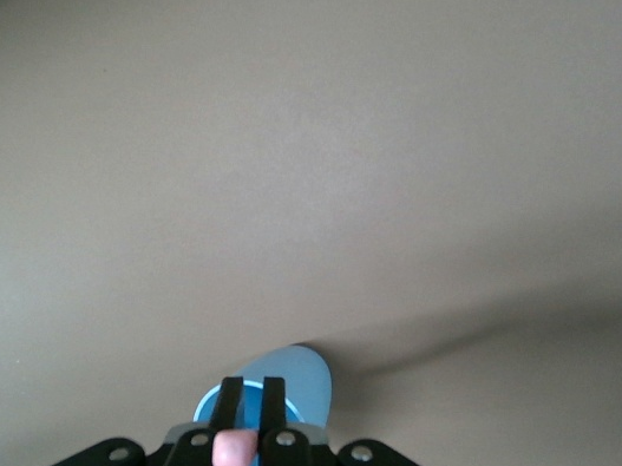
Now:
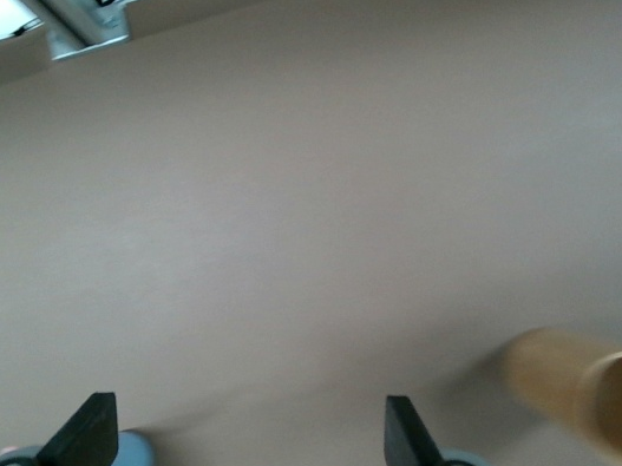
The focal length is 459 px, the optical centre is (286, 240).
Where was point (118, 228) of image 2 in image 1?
[262, 85]
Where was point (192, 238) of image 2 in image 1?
[363, 84]
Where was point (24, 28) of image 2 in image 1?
out of view
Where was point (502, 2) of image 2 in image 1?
out of view
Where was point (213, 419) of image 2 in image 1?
[408, 325]
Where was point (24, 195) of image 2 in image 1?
[145, 61]
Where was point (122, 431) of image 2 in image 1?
[291, 341]
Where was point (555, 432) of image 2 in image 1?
out of view
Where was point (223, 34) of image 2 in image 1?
out of view
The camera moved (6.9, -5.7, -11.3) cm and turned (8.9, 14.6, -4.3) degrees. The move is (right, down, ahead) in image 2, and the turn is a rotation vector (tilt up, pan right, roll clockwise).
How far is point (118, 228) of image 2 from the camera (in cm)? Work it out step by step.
In image 1: (262, 85)
Lens distortion: small
Without the rotation = (262, 85) rotated by (-8.9, -14.6, 4.3) degrees = (153, 151)
Parallax in y = 151 - 228 = -77 px
Pixels from centre = 151 - 240 = -89 px
Depth = (focal length × move down - pixels from centre × move ahead) / parallax = (459 × (-5.7) - (-89) × (-11.3)) / (-77) = (-2616.3 - 1005.7) / (-77) = -3622 / (-77) = 47.0 cm
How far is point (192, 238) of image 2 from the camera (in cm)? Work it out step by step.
In image 1: (363, 84)
Lens distortion: small
Without the rotation = (363, 84) rotated by (-8.9, -14.6, 4.3) degrees = (253, 163)
Parallax in y = 163 - 238 = -75 px
Pixels from centre = 163 - 240 = -77 px
Depth = (focal length × move down - pixels from centre × move ahead) / parallax = (459 × (-5.7) - (-77) × (-11.3)) / (-75) = (-2616.3 - 870.1) / (-75) = -3486.4 / (-75) = 46.5 cm
